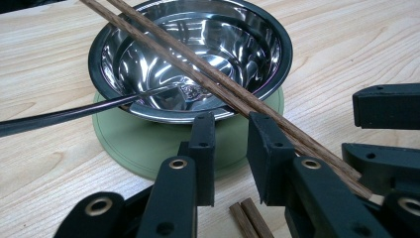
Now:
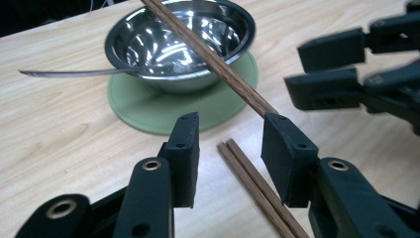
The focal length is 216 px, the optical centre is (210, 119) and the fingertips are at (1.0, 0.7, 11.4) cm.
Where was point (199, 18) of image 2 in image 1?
[215, 23]
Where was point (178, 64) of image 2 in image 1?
[185, 85]
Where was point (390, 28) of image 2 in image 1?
out of view
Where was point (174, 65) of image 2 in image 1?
[180, 87]
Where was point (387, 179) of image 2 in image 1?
out of view
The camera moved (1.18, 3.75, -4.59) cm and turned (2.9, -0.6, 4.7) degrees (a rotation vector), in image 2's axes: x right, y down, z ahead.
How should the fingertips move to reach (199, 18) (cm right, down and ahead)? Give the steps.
Same point in image 1: (215, 23)
Lens distortion: small
With the camera's turn undone = (215, 23) rotated by (-2.9, 0.6, -4.7) degrees = (210, 36)
Shift in y = 36 - 18 = 18 px
Pixels from centre = 36 - 119 = -83 px
Depth = (focal length * move down - pixels from centre * move ahead) / shift = (216 * 3.75 - (-83) * (-4.59)) / 18 = (810 - 380.97) / 18 = 429.03 / 18 = 23.8 cm
Right of the camera = (x - centre x) * depth / focal length = (199 - 210) * 23.8 / 216 = -1.2 cm
Down from the camera = (y - centre y) * depth / focal length = (18 - 119) * 23.8 / 216 = -11.1 cm
From the fingertips = (right, down, depth) - fingertips = (-1.2, -11.1, 23.8) - (1.0, 0.7, 11.4) = (-2.2, -11.8, 12.4) cm
Would the fingertips close on that exact spot? no
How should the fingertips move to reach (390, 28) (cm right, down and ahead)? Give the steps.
Same point in image 1: out of view, so can't triangulate
Estimated depth: about 12.9 cm
Right of the camera: about 10.9 cm
Down from the camera: about -5.5 cm
From the fingertips = (right, down, depth) - fingertips = (10.9, -5.5, 12.9) - (1.0, 0.7, 11.4) = (9.9, -6.2, 1.5) cm
Would the fingertips close on that exact spot? no
